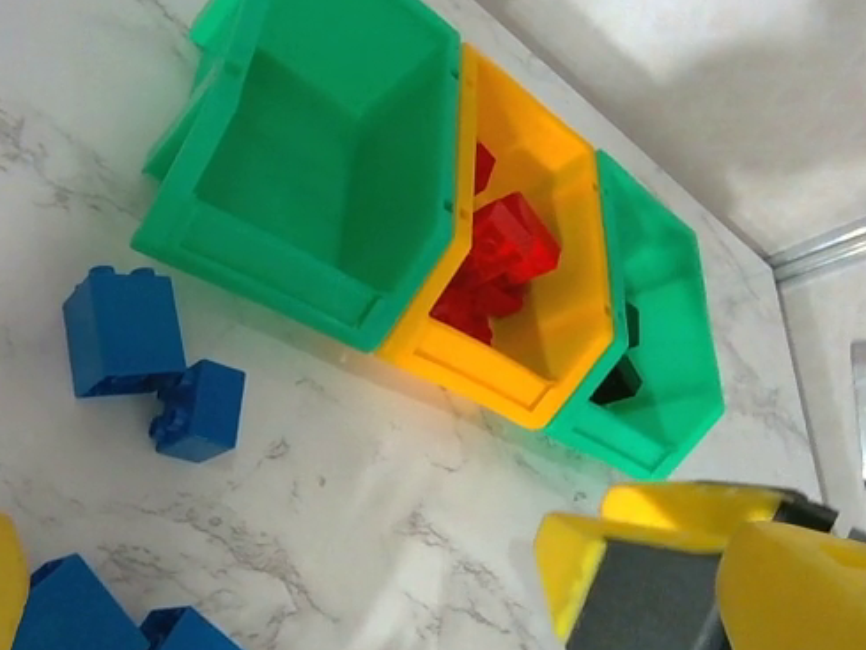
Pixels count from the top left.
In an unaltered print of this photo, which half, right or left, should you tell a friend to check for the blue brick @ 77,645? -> left
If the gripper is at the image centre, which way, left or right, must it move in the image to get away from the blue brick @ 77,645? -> right
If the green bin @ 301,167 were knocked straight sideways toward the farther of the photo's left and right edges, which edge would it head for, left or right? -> right
